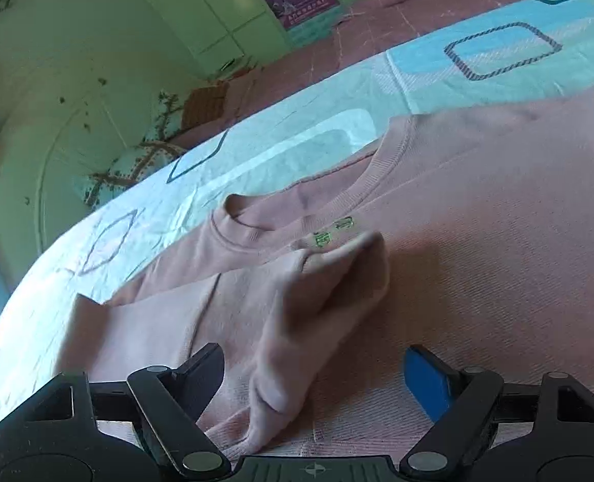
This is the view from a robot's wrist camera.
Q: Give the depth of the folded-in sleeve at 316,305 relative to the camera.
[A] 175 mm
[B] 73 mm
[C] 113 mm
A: A
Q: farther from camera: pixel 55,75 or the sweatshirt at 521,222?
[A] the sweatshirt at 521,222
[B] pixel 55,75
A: B
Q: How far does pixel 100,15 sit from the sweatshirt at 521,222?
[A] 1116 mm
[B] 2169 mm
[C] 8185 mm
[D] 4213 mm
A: B
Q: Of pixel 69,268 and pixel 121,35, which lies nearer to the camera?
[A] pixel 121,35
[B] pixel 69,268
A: B
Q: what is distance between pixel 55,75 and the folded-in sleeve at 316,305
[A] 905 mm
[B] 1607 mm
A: B
